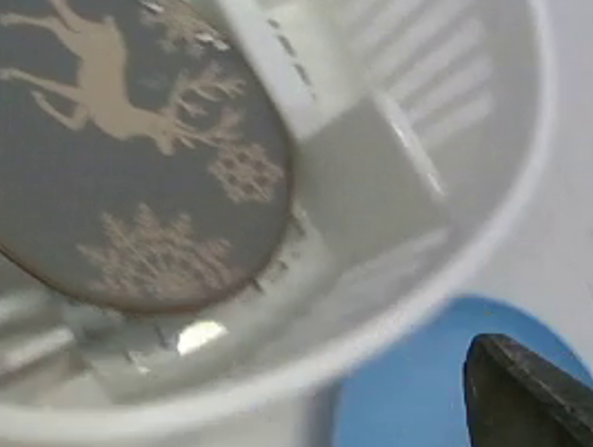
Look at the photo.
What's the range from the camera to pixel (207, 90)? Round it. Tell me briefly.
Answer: From the lens, pixel (207, 90) is about 50 centimetres away.
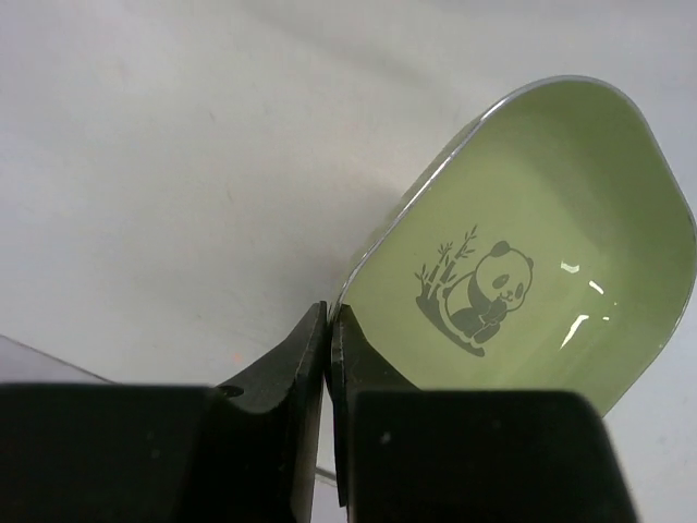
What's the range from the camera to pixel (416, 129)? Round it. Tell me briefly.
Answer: From the lens, pixel (416, 129) is about 32 centimetres away.
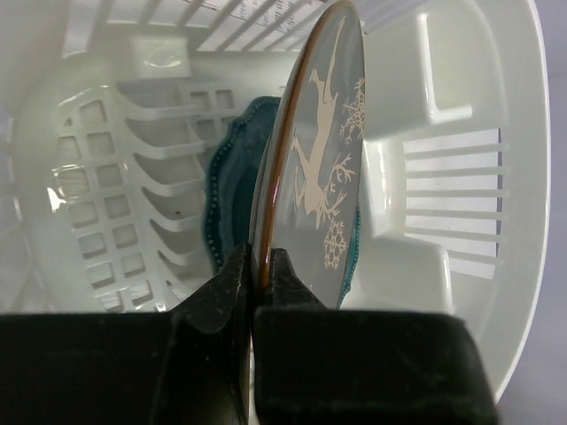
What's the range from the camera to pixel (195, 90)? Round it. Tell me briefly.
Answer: From the lens, pixel (195, 90) is about 26 centimetres away.
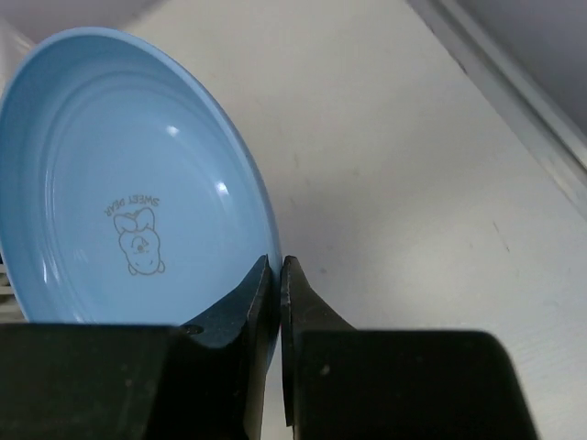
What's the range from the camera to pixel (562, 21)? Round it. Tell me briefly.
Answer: From the lens, pixel (562, 21) is about 26 centimetres away.
